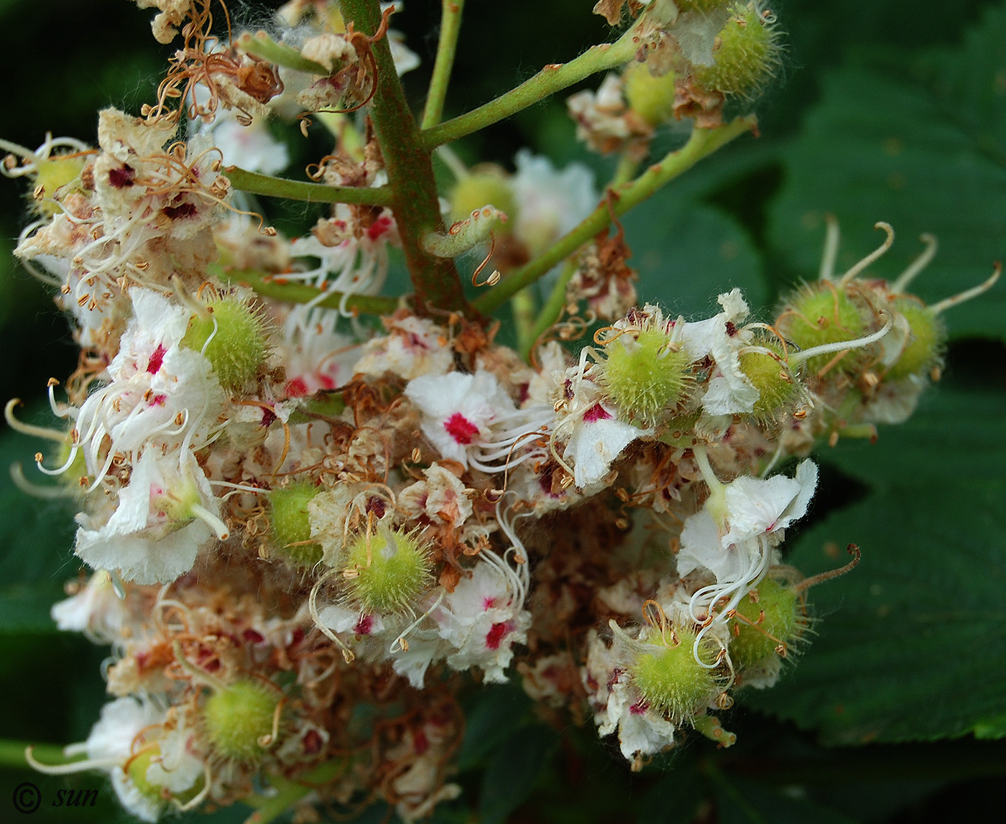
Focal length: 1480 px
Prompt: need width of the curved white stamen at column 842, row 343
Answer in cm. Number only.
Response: 0.1

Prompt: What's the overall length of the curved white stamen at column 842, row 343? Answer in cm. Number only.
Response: 1.1

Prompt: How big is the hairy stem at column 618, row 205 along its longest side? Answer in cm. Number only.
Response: 3.6

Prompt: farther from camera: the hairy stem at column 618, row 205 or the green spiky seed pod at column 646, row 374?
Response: hairy stem

